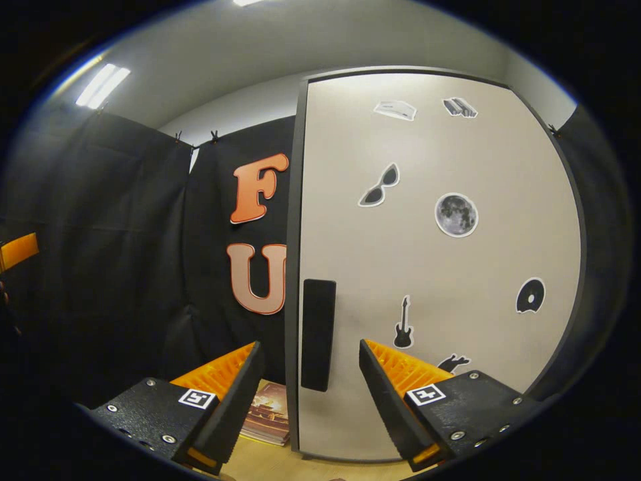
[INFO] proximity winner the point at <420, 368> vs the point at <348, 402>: The point at <420, 368>
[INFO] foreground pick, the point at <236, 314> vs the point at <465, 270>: The point at <465, 270>
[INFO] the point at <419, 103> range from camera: 20.0 cm
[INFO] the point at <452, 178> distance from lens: 18.1 cm
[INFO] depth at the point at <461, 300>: 16.6 cm
